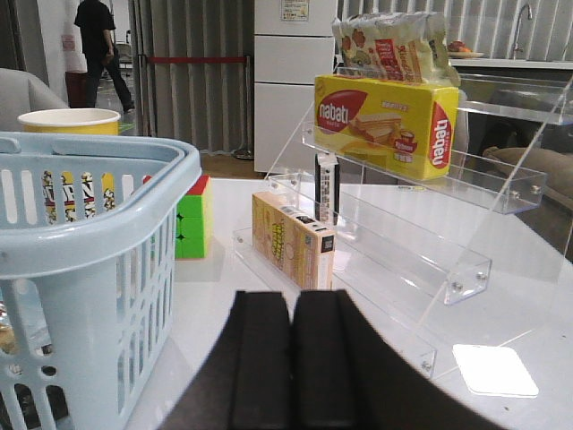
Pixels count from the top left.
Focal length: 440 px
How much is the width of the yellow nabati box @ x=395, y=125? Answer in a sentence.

The real width of the yellow nabati box @ x=395, y=125 is roughly 3.6 in.

